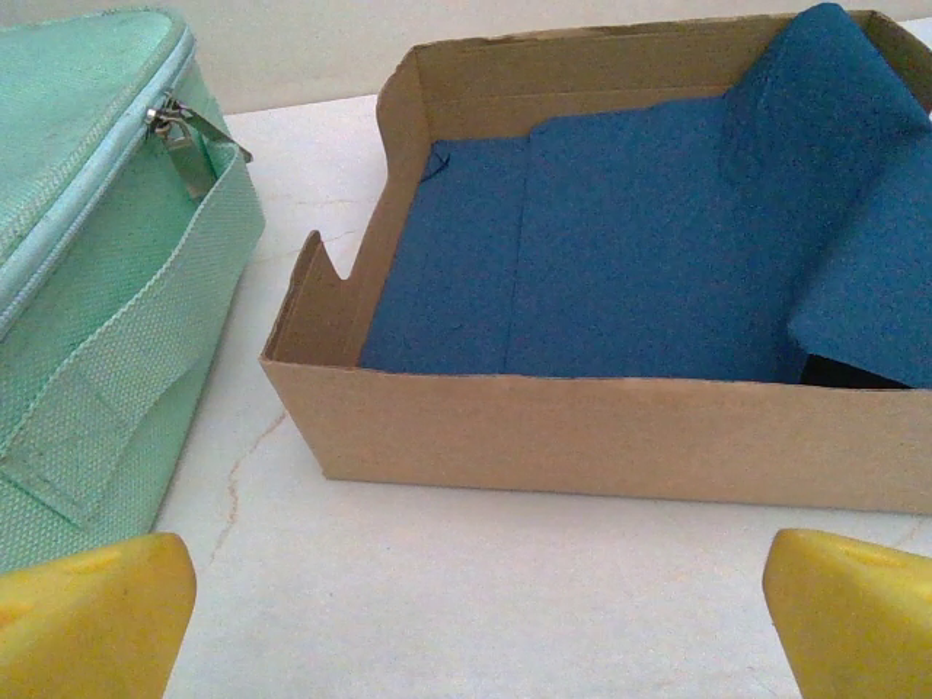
nearest fingertip candidate the cardboard box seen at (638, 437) vs the lid: The cardboard box
